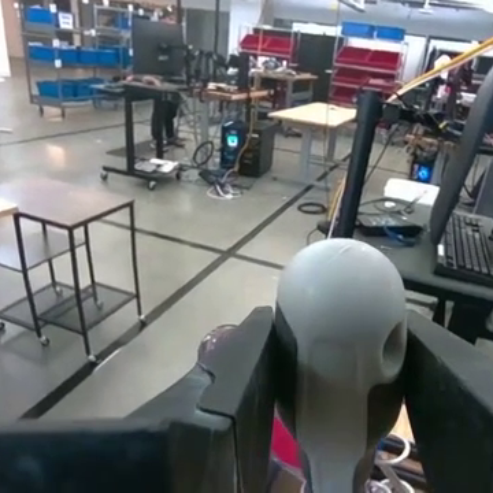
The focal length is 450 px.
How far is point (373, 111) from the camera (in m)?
1.040
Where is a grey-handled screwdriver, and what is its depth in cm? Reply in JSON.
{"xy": [340, 341], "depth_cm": 8.5}
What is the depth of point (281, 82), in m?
5.347
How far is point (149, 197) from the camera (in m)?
4.056
